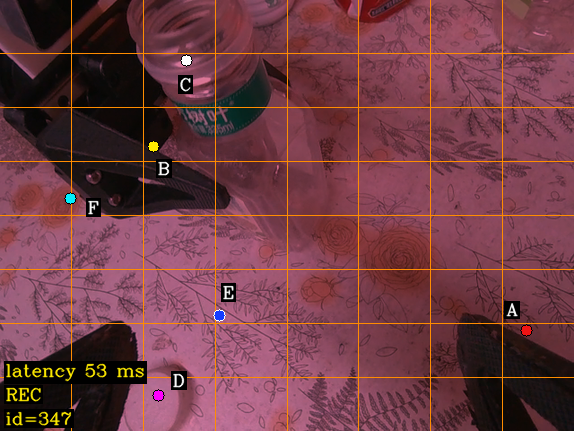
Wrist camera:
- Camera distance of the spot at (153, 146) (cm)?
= 21.4
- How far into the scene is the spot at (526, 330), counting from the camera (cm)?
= 19.4
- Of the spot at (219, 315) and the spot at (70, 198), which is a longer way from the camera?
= spot at (70, 198)
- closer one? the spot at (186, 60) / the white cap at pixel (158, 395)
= spot at (186, 60)
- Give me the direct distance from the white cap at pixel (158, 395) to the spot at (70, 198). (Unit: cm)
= 18.6
